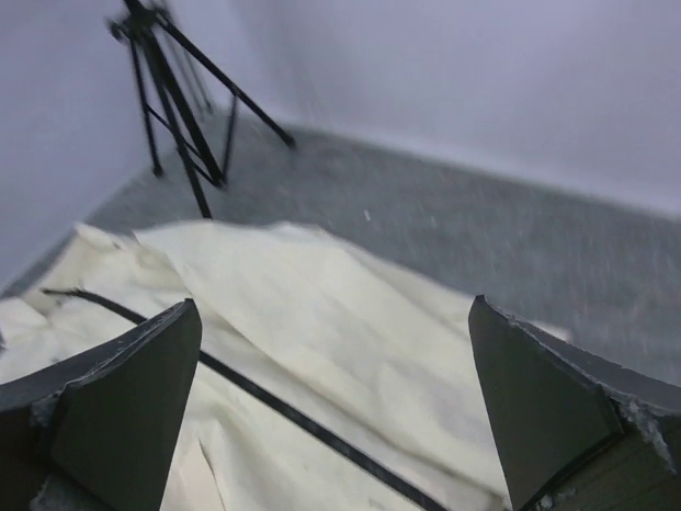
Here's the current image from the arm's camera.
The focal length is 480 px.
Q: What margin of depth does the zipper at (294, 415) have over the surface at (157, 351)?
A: 38.5 cm
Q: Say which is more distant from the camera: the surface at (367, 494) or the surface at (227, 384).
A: the surface at (227, 384)
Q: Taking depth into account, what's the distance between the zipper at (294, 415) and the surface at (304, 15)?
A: 59.8 cm
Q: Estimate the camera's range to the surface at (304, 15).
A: 74.4 cm
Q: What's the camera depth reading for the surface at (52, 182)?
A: 83.5 cm
